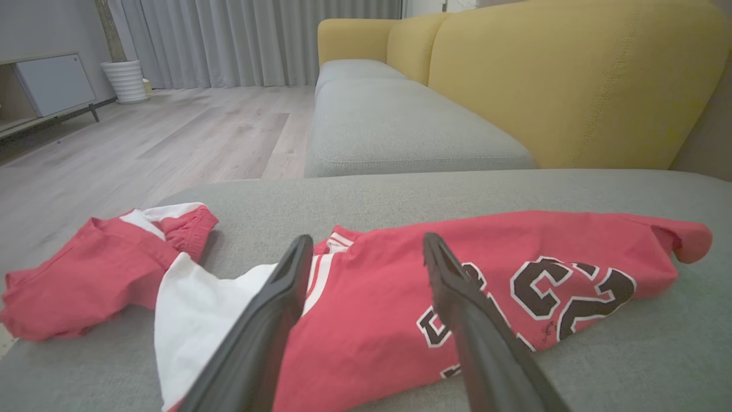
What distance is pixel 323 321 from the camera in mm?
191

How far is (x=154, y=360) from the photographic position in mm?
201

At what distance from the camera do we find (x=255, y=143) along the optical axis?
1694 millimetres

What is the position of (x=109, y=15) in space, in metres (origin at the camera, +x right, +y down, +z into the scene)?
(-2.323, -1.843, 2.354)

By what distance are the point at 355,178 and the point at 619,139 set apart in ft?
1.955

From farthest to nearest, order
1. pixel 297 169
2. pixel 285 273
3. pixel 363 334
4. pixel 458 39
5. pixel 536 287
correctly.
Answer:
pixel 297 169 → pixel 458 39 → pixel 536 287 → pixel 363 334 → pixel 285 273

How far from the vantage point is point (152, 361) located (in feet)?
0.658

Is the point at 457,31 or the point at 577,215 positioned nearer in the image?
the point at 577,215

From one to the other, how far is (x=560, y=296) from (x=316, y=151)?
578mm

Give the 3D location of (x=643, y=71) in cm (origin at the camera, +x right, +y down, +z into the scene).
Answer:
(54.9, -29.1, 52.0)

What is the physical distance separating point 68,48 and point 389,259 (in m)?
3.480

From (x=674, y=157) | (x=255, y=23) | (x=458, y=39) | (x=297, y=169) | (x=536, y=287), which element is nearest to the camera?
(x=536, y=287)

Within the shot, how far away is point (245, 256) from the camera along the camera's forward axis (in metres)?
0.291

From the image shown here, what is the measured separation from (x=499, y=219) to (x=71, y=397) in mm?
358

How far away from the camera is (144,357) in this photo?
20.3cm

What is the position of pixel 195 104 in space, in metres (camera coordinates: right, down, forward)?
(-1.634, -1.093, 2.619)

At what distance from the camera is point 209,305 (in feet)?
0.654

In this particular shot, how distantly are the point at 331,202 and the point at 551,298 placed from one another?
268 mm

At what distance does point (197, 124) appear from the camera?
6.667ft

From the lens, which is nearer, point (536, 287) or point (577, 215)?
point (536, 287)

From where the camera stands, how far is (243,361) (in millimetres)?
60

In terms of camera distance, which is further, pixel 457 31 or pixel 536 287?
pixel 457 31

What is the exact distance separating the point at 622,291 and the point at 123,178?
173.9 centimetres
